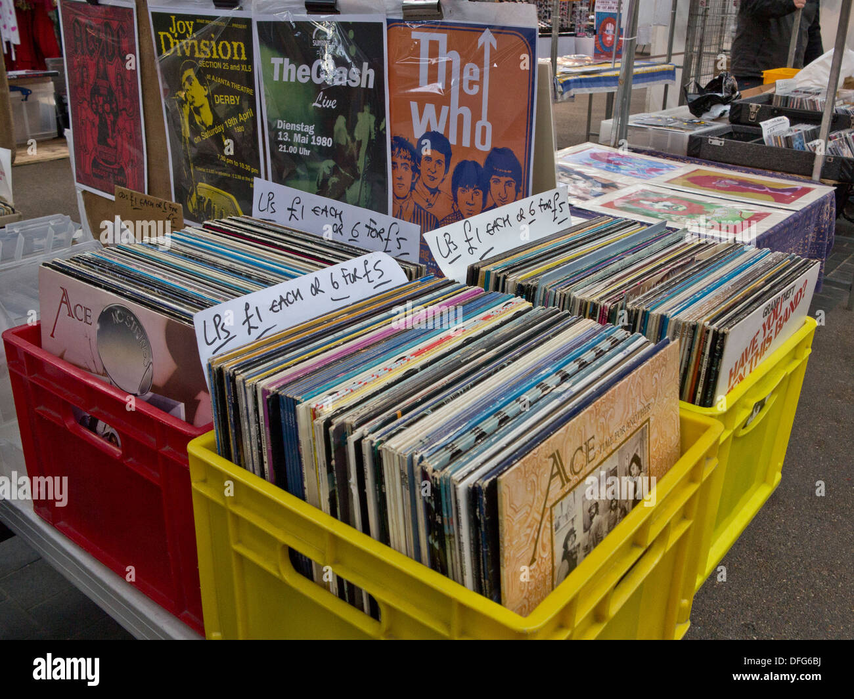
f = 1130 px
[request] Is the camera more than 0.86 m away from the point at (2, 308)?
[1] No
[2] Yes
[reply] [2]
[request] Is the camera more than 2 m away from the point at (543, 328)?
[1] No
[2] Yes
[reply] [1]
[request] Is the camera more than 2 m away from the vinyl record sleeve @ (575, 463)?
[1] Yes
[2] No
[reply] [2]
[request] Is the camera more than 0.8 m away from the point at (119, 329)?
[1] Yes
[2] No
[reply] [1]
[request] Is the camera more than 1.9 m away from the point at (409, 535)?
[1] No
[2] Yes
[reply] [1]
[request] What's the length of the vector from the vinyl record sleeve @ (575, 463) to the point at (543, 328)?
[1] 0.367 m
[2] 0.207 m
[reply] [2]
